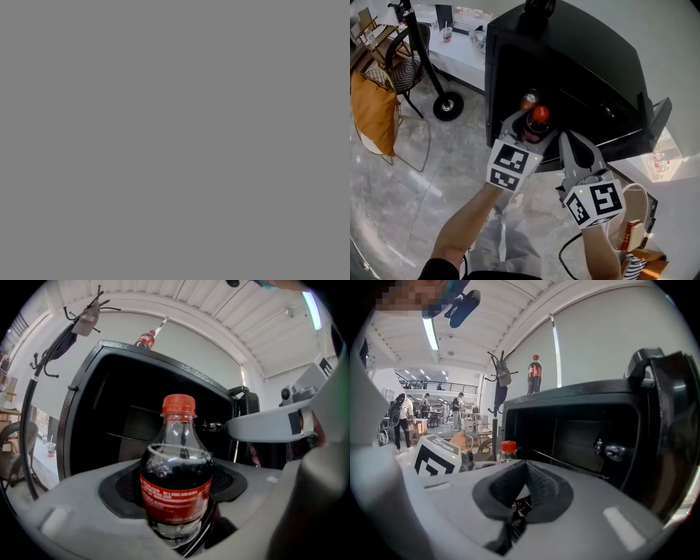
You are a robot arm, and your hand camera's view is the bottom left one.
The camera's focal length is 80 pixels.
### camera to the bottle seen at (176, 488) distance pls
7.0cm or so.

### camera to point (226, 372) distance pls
109.2cm or so.

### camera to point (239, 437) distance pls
6.8cm or so.

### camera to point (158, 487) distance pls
7.3cm or so.

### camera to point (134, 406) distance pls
38.4cm or so.

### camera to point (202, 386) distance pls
16.1cm or so.

